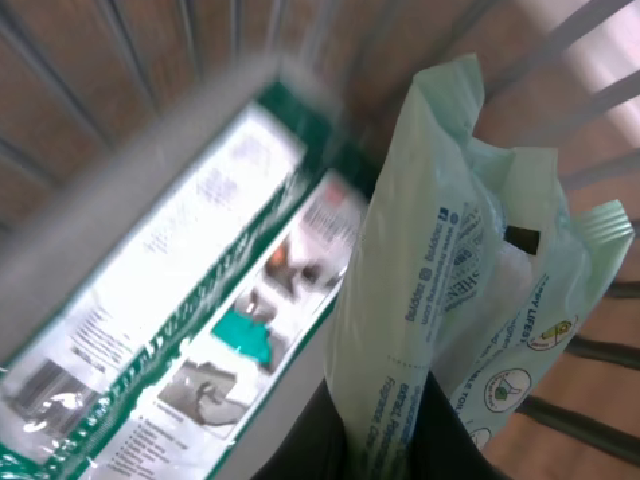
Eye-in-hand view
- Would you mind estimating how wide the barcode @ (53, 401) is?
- Something like 37 mm.
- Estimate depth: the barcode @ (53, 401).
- Close to 248 mm.
